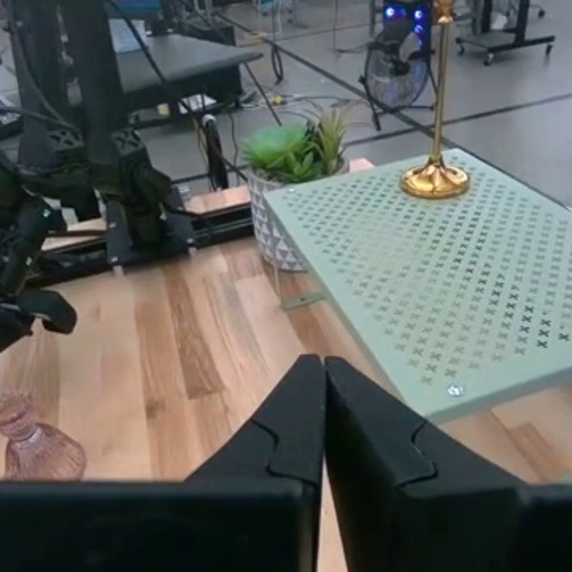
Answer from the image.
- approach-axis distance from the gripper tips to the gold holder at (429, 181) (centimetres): 40.4
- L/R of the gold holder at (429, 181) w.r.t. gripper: right
